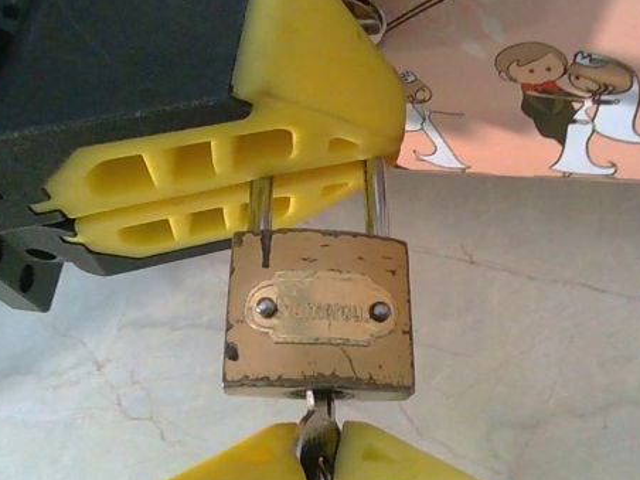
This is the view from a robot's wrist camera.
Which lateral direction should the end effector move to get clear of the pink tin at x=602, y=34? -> left
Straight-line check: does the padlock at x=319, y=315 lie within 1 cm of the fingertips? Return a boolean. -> false
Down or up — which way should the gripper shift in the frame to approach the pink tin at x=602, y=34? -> up
